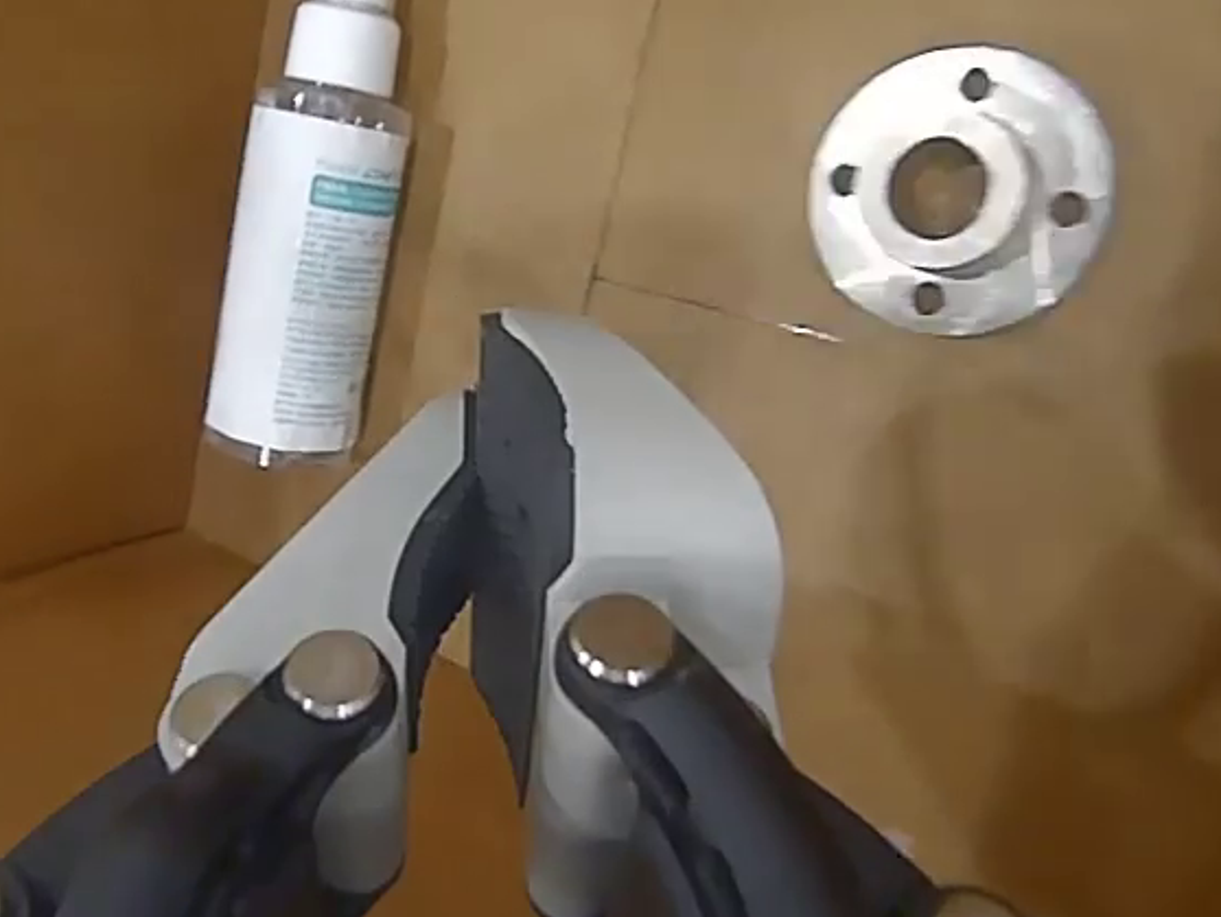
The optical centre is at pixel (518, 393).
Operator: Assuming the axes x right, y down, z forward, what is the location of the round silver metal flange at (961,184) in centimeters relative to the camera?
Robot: (9.0, -4.1, 20.1)
